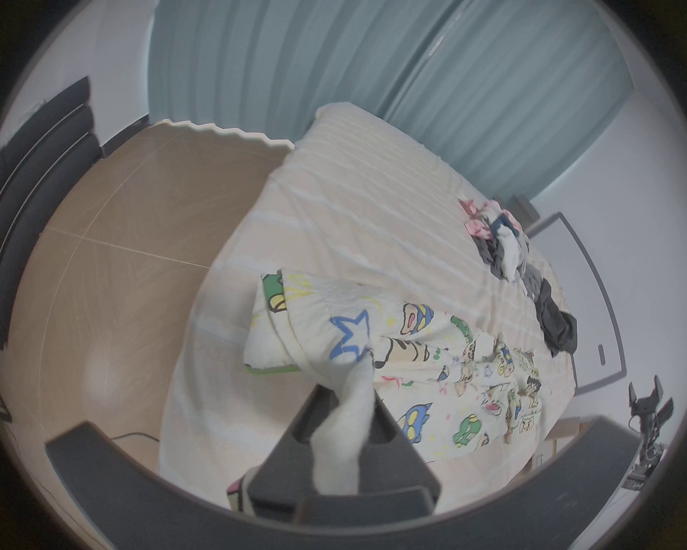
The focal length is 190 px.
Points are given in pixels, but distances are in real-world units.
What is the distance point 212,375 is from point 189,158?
46.63 inches

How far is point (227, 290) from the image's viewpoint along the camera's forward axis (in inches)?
6.67

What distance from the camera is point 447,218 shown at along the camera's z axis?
1.534 feet

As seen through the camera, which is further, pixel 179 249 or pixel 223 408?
pixel 179 249

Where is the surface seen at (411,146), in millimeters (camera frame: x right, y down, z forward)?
(328, -611, 745)

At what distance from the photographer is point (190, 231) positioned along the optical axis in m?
0.581

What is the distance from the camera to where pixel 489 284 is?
0.404 m

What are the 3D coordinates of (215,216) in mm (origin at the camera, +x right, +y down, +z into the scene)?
(-523, -243, 656)

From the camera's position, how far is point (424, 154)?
780 millimetres

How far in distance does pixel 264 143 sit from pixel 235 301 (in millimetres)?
1312

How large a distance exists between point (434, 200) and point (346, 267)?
0.424 meters

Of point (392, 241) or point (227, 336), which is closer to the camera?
point (227, 336)

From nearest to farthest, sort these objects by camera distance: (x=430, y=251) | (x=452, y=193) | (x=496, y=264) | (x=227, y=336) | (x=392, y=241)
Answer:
(x=227, y=336) → (x=392, y=241) → (x=430, y=251) → (x=496, y=264) → (x=452, y=193)

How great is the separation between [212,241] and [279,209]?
545 mm

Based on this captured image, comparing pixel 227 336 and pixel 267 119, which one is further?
pixel 267 119

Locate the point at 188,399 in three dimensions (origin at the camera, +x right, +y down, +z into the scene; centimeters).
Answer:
(-12.8, 10.3, 10.8)

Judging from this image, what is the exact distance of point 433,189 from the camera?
0.538m

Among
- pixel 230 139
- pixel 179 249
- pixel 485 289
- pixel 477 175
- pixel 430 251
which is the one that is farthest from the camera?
pixel 477 175

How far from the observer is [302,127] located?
0.997 meters

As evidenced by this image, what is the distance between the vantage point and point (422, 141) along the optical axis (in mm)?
1042

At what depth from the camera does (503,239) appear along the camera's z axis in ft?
1.479

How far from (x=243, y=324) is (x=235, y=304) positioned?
2.2 centimetres

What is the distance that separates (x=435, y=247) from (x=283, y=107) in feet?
4.063
